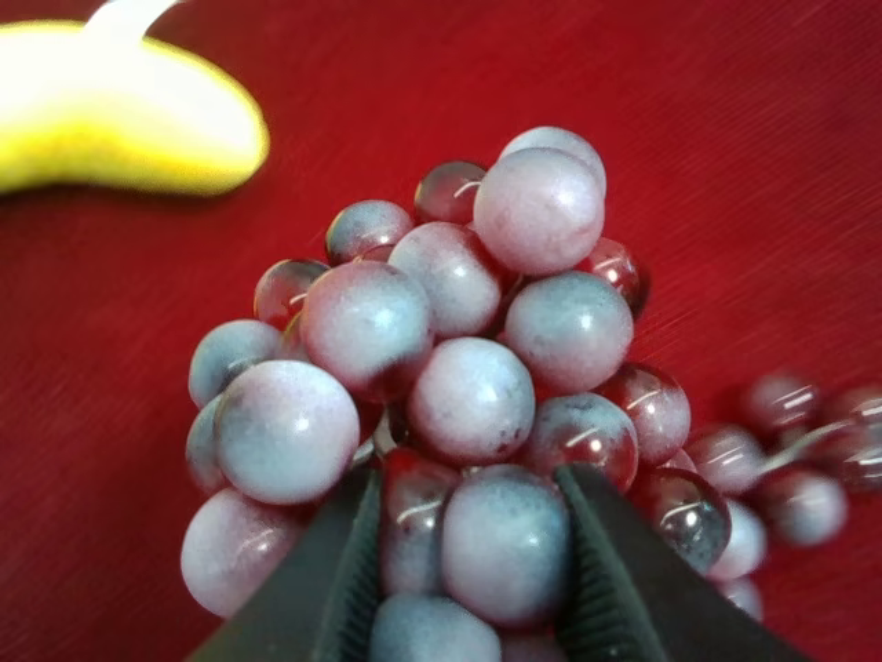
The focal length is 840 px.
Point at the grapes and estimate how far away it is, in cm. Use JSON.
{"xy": [455, 400], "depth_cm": 10.7}
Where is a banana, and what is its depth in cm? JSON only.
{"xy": [126, 116], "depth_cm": 24.0}
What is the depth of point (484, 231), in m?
0.116
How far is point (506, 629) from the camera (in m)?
0.099
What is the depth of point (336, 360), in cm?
10.7
